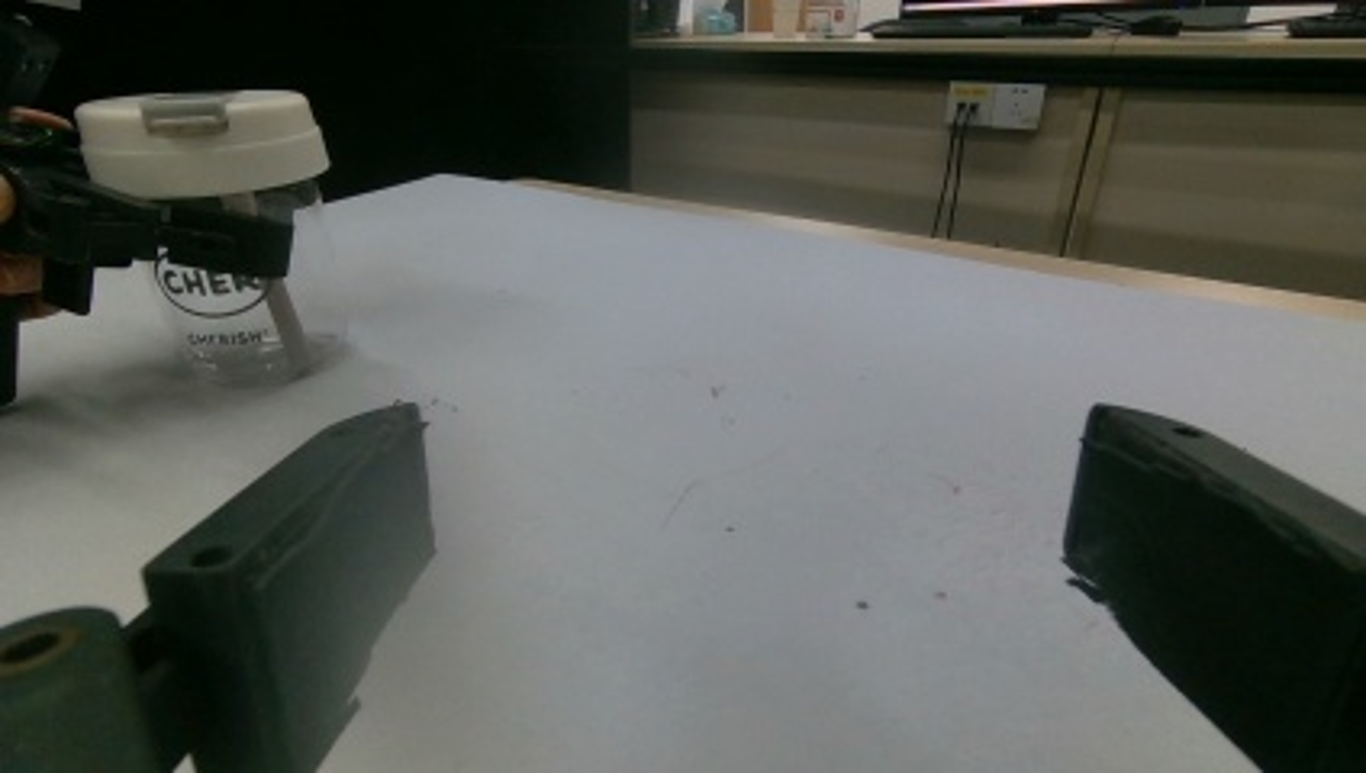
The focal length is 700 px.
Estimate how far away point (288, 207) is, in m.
0.284
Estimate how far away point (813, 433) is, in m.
0.264
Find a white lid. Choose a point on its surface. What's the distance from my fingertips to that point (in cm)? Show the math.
Where the fingertips would meet: pixel (737, 439), depth ≈ 11.2 cm
White lid: pixel (172, 146), depth ≈ 24.8 cm
Forward = object depth − fingertip depth = 24.8 − 11.2 = 13.6 cm
Right of the fingertips ≈ -19.0 cm
Down from the fingertips ≈ -9.5 cm
Total distance = √(forward² + right² + down²) = √(13.6² + (-19.0)² + (-9.5)²) = 25.2 cm
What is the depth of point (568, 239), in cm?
48.7
